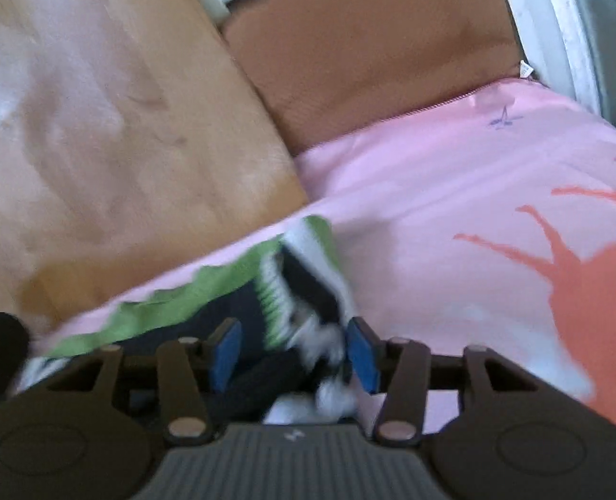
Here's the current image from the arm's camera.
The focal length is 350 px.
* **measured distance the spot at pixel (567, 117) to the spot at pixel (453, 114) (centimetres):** 13.0
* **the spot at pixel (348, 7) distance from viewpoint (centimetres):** 30.2
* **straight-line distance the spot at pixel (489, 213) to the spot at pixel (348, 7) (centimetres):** 25.5
